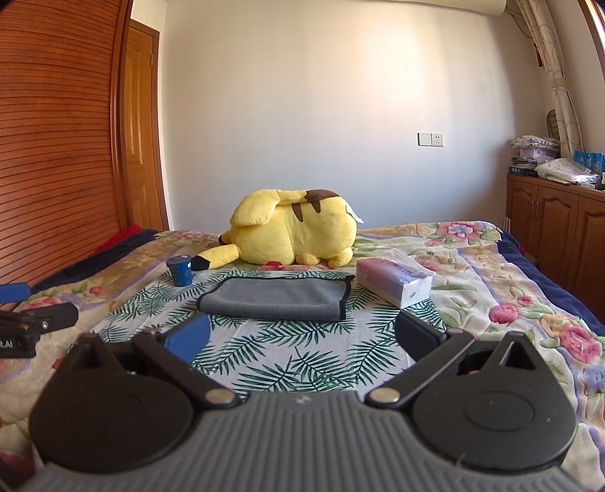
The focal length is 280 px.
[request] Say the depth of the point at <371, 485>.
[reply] 32 mm
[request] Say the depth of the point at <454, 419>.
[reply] 44 mm
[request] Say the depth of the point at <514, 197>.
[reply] 1420 mm
